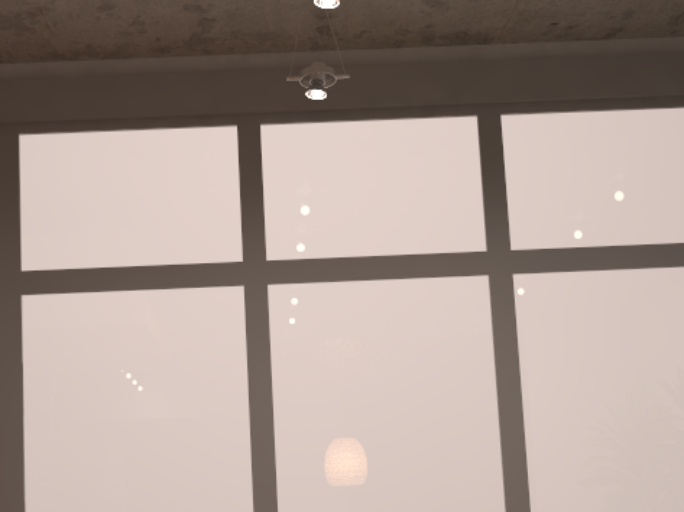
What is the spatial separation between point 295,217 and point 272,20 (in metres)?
0.81

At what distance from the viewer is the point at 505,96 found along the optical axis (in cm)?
548

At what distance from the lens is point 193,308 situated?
525 cm

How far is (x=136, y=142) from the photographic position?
17.7 ft

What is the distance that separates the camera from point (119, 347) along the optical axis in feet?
17.1

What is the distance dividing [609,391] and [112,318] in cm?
207

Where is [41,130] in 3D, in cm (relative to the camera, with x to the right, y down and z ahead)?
(-127, -53, 537)

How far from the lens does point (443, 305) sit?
5312mm

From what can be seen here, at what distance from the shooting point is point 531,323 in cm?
532

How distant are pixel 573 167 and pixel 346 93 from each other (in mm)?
1007

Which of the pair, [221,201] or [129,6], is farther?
[221,201]

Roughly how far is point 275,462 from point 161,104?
157cm

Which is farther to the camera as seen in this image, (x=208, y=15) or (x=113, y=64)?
(x=113, y=64)

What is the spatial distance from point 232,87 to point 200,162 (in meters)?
0.34

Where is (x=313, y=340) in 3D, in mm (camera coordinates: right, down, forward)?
(-121, 350, 5253)

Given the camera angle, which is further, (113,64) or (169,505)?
(113,64)

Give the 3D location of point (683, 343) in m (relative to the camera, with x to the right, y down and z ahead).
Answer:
(1.41, 0.36, 5.34)

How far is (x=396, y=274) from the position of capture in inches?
210

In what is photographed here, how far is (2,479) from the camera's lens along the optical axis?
5.05 metres

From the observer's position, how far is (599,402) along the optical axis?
526cm

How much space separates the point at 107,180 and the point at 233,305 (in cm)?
75
